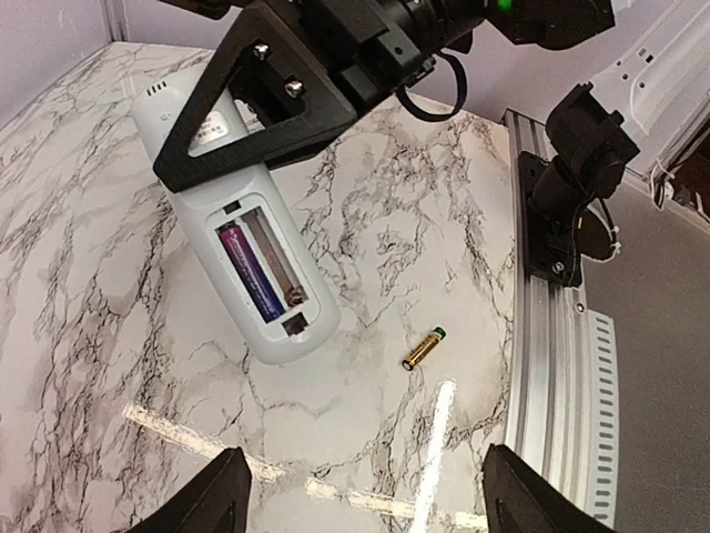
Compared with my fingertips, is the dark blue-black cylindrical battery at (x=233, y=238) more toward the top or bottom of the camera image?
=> top
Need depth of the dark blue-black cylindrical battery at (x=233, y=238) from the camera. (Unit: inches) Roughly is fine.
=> 6 inches
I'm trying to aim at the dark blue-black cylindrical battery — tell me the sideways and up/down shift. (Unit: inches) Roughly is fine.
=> 2 inches to the left, then 2 inches up
